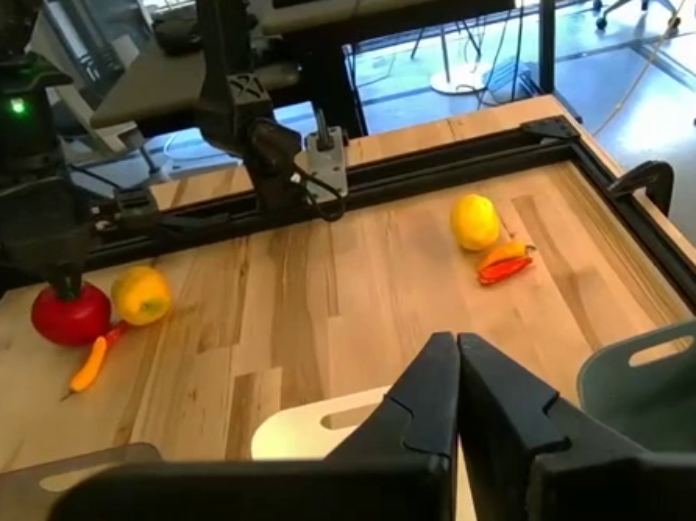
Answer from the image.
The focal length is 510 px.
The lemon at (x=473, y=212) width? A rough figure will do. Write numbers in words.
Forty-eight millimetres.
